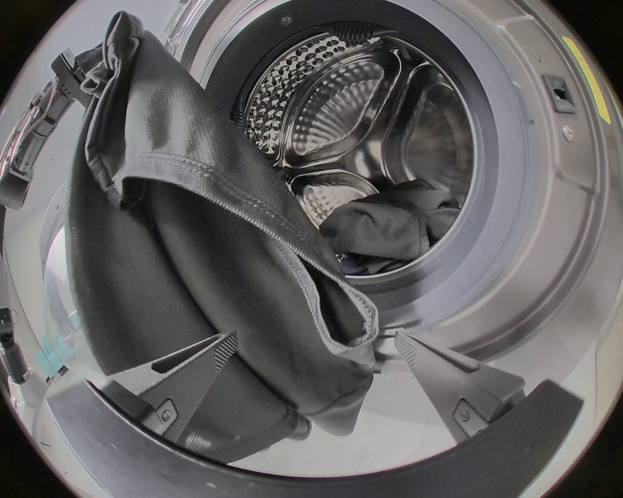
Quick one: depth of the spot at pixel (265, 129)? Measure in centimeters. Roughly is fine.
35 cm
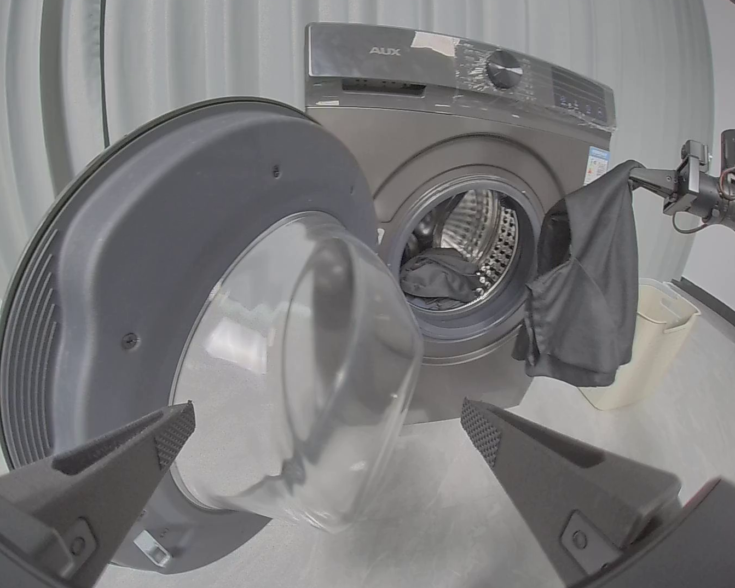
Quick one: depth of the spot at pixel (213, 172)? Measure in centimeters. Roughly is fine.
12 cm
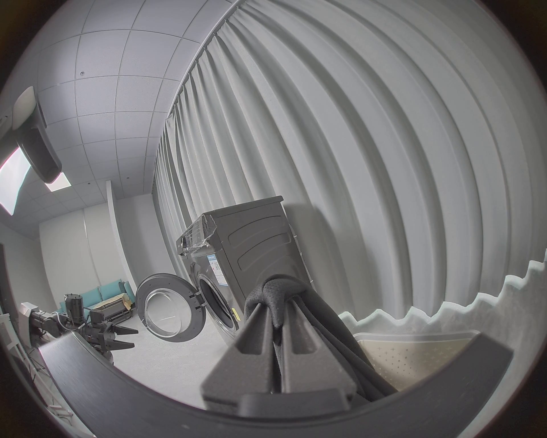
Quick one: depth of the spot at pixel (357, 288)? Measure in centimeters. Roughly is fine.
70 cm
